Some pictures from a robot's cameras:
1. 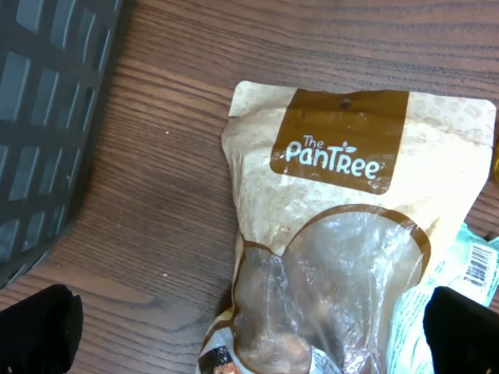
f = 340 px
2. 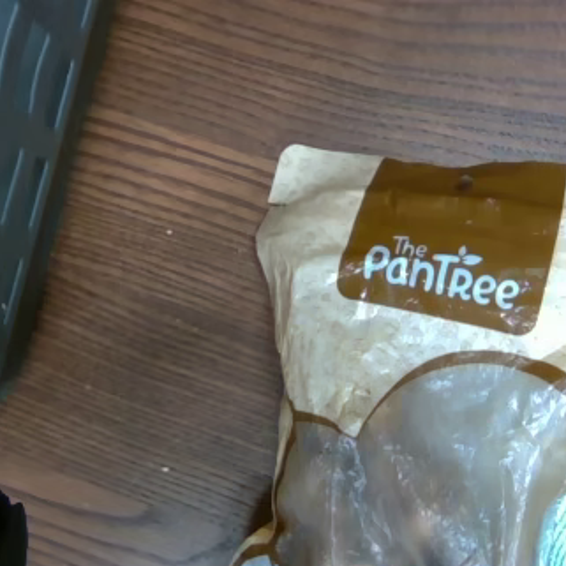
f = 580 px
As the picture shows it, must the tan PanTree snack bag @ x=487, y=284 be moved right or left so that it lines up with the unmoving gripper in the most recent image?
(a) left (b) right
a
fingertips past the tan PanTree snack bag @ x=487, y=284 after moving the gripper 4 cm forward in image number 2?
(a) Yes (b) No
b
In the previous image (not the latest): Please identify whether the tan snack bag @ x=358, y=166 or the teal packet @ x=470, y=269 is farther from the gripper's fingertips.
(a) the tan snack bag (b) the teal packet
b
